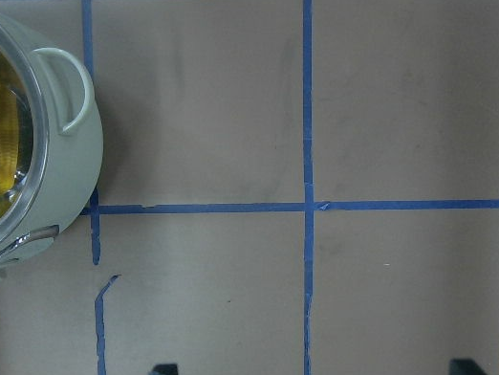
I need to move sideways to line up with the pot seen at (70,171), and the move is 20.4 cm to the left.
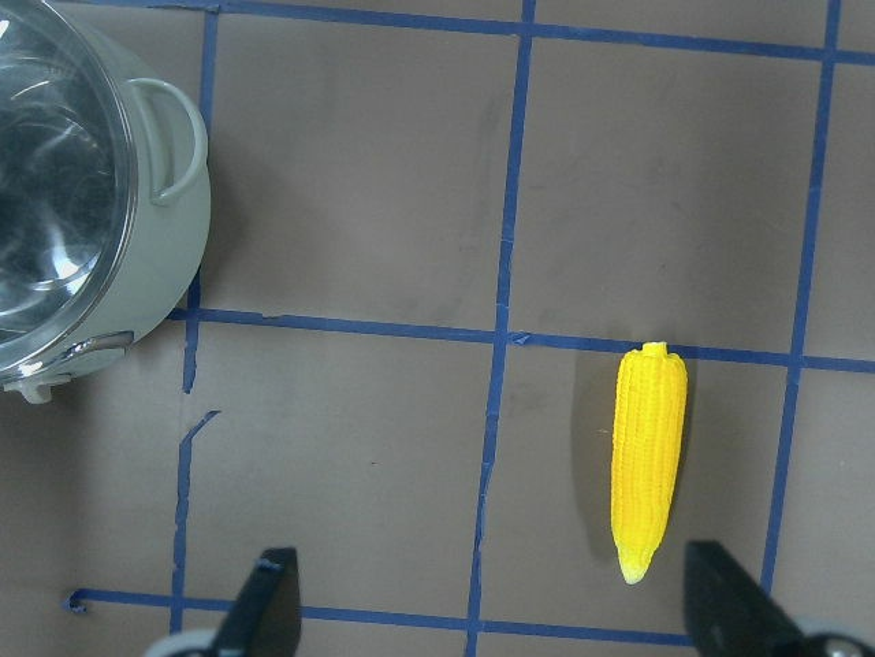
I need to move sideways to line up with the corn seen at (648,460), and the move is 13.7 cm to the right.
